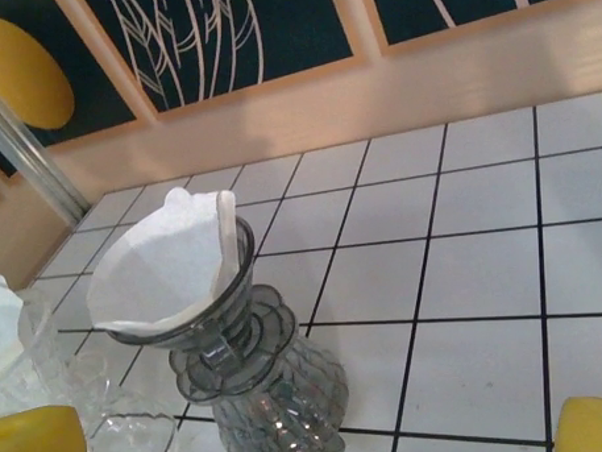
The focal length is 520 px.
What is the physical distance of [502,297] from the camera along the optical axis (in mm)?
415

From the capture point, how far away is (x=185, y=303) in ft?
1.19

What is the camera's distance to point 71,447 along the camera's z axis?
89 millimetres

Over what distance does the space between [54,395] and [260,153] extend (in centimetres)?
47.3

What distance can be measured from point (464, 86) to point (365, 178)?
15.5cm

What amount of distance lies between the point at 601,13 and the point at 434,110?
194 mm

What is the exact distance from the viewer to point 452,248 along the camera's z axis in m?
0.48

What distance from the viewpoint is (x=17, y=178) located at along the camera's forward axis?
86.7 centimetres

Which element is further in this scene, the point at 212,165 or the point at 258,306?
the point at 212,165

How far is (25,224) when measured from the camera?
2.850 feet

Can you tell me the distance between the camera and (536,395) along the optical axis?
0.34 metres

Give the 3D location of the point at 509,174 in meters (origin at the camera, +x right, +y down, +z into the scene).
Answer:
(0.209, -0.052, 0.521)

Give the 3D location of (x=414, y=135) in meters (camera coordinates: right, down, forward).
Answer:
(0.141, -0.112, 0.647)

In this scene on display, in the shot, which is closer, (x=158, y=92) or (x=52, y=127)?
(x=158, y=92)

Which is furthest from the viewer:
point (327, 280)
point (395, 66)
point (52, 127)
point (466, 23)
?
point (52, 127)

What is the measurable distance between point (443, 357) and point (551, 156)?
250 millimetres

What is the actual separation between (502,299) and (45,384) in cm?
34.1

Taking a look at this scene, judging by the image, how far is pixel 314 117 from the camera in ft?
2.26

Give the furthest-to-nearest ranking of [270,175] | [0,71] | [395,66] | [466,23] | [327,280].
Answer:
[0,71], [270,175], [395,66], [466,23], [327,280]

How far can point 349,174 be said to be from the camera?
0.64 meters

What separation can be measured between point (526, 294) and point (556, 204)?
105 millimetres

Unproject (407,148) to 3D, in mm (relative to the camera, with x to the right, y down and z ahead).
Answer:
(129, -94, 630)

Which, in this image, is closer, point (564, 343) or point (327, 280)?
point (564, 343)
